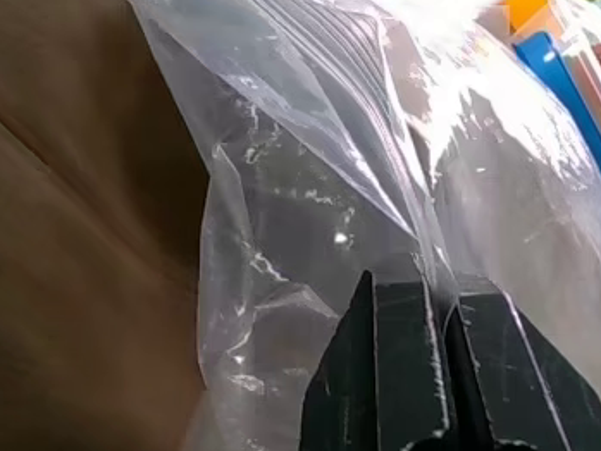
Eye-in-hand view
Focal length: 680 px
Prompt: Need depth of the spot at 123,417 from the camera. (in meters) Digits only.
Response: 0.126

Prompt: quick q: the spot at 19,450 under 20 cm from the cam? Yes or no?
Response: Yes

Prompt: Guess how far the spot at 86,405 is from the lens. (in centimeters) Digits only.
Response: 12.4

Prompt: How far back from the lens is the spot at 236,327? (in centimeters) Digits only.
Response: 12.8

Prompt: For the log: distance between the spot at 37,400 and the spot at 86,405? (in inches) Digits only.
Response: 0.3

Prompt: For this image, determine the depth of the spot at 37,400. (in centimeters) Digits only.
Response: 12.0

